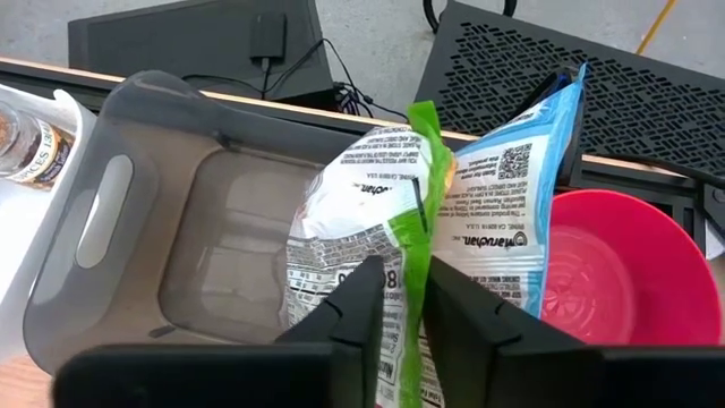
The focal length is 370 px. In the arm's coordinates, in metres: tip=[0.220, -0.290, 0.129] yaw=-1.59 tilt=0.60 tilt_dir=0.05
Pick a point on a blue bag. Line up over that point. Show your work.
Blue bag: at (510, 193)
Spot straight below the gripper: (399, 269)
Offset right in the image ≈ 0.037 m
Offset up in the image ≈ 0.025 m
Image right, in the arm's axes = (cos(yaw), sin(yaw)) = (cos(-1.59), sin(-1.59)) = (-0.019, -1.000)
Image up, in the arm's axes = (-sin(yaw), cos(yaw)) = (1.000, -0.019)
Move = offset right × image right + offset up × image up = 0.037 × (-0.019, -1.000) + 0.025 × (1.000, -0.019) = (0.024, -0.037) m
New position = tip + move = (0.220, -0.290) + (0.024, -0.037) = (0.244, -0.327) m
Distance to move = √(0.024² + (-0.037)²) = 0.044 m
Lined up already (within 0.02 m)? 0.044 ≥ 0.02, so no
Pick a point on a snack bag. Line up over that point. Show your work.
Snack bag: at (346, 215)
Spot straight below the gripper: (399, 269)
Offset right in the image ≈ -0.017 m
Offset up in the image ≈ 0.019 m
Image right, in the arm's axes = (cos(yaw), sin(yaw)) = (cos(-1.59), sin(-1.59)) = (-0.019, -1.000)
Image up, in the arm's axes = (-sin(yaw), cos(yaw)) = (1.000, -0.019)
Move = offset right × image right + offset up × image up = -0.017 × (-0.019, -1.000) + 0.019 × (1.000, -0.019) = (0.019, 0.017) m
New position = tip + move = (0.220, -0.290) + (0.019, 0.017) = (0.239, -0.273) m
Distance to move = √(0.019² + 0.017²) = 0.025 m
Lined up already (within 0.02 m)? 0.025 ≥ 0.02, so no
